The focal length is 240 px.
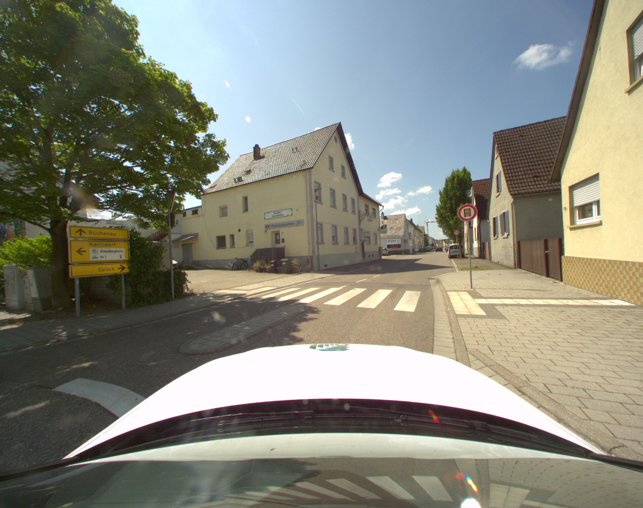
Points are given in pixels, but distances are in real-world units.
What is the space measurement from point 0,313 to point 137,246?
15.5ft

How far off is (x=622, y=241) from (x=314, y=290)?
8409 millimetres

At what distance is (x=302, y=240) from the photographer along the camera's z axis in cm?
1909

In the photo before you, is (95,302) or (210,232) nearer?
(95,302)

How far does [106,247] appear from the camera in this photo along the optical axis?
732 centimetres

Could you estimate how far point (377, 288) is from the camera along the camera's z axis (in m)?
9.35

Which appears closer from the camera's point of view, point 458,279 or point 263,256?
point 458,279

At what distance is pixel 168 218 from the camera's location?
355 inches

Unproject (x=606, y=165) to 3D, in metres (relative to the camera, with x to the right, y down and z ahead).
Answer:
(6.91, -2.12, 5.93)

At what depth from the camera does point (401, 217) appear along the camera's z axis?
56.2m

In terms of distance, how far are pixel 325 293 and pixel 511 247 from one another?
42.5 ft

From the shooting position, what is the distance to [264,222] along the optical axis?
68.8 ft

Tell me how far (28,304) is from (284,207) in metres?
14.6

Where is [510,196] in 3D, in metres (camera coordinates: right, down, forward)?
(10.90, -3.28, 14.18)

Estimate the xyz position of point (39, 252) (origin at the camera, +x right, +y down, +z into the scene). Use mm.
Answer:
(-10359, -5, 8684)

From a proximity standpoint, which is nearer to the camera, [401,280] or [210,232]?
[401,280]

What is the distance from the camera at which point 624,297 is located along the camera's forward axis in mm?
5496

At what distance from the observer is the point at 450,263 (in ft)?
68.9

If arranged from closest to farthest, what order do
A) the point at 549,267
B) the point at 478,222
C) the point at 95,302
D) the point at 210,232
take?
the point at 95,302
the point at 549,267
the point at 210,232
the point at 478,222

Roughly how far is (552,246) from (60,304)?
1673 centimetres

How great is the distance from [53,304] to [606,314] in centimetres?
1330

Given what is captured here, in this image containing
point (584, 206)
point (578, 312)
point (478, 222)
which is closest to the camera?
point (578, 312)

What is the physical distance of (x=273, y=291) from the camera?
1023 centimetres
